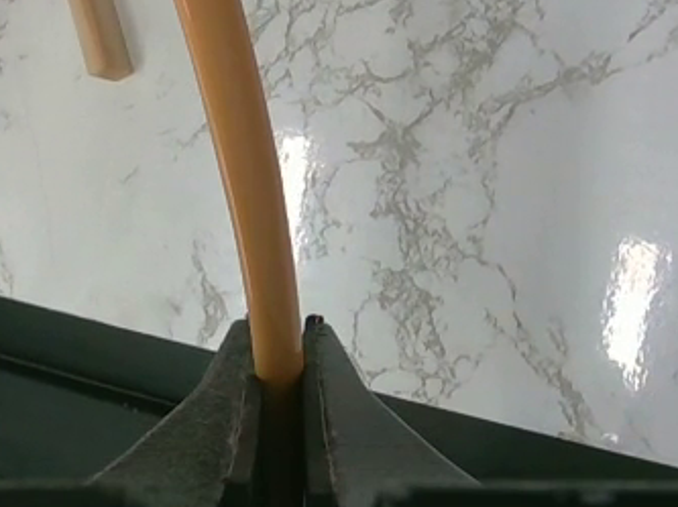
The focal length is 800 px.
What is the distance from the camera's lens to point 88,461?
42.1 cm

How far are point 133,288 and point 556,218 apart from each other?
21.4 centimetres

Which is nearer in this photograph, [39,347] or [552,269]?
[552,269]

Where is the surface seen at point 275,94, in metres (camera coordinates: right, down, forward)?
(-0.031, -0.077, 0.385)

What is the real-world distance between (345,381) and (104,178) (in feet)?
1.09

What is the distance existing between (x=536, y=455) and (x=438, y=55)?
0.606ft

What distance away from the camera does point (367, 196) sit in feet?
1.23

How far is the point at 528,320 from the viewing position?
1.174 ft

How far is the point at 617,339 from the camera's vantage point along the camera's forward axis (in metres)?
0.35

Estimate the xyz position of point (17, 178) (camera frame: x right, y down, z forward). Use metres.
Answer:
(-0.178, -0.042, 0.429)

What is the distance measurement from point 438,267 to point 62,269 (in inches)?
8.01

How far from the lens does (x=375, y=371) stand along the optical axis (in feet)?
1.24

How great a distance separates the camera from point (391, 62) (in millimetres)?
369

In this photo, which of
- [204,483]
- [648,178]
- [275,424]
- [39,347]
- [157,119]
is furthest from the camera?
[39,347]

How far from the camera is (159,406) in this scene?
41.3 cm

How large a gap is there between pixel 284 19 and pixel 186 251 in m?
0.12

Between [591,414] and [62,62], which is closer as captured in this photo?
[591,414]

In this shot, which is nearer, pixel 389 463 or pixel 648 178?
pixel 389 463

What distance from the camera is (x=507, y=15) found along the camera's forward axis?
35.3 centimetres

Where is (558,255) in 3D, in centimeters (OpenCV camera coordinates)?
(9.6, 0.1, 35.3)

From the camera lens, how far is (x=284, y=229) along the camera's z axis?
109 millimetres

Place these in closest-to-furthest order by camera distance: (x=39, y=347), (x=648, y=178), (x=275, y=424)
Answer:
(x=275, y=424)
(x=648, y=178)
(x=39, y=347)

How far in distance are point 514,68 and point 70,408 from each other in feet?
0.94
